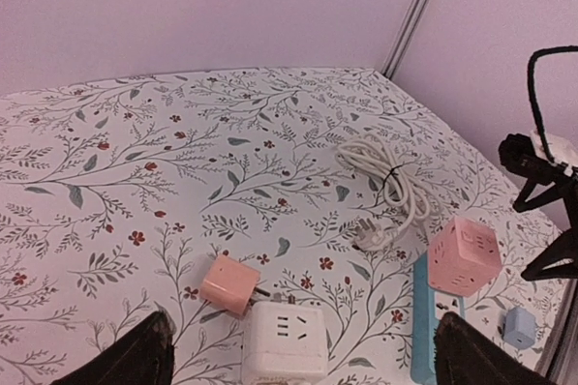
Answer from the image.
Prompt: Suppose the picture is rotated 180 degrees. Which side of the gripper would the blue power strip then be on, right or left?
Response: Left

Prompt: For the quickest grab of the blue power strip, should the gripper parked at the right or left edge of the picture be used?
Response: Right

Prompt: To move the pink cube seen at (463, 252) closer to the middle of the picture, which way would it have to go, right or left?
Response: Left

